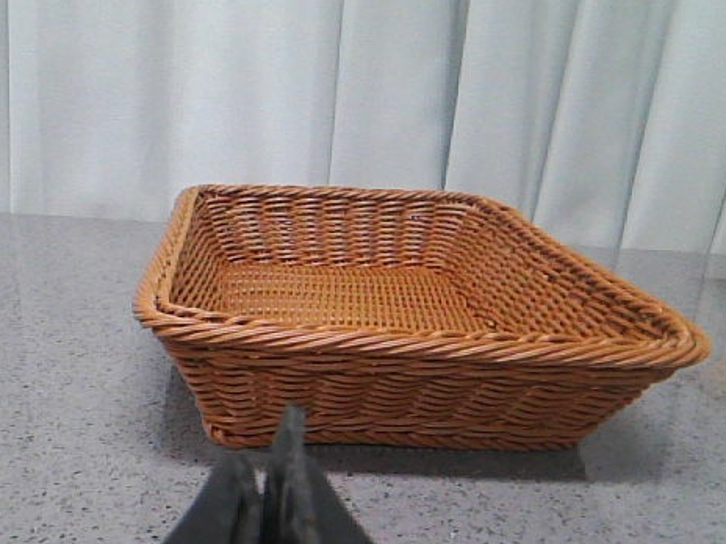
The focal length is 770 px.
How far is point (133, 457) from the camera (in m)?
0.331
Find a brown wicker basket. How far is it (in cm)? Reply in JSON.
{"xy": [416, 316], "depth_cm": 49.6}
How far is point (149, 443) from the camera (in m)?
0.343
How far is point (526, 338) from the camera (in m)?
0.303
